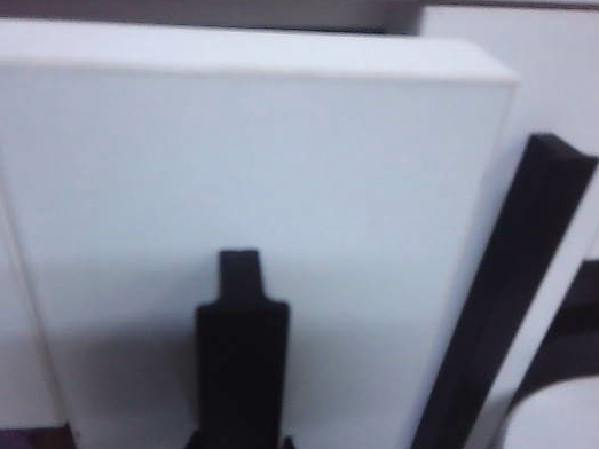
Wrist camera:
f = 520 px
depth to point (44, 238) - 0.079 m
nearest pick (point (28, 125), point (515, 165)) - point (28, 125)
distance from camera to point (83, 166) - 0.072 m
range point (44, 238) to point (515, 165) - 0.108 m
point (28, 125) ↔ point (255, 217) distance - 0.033 m
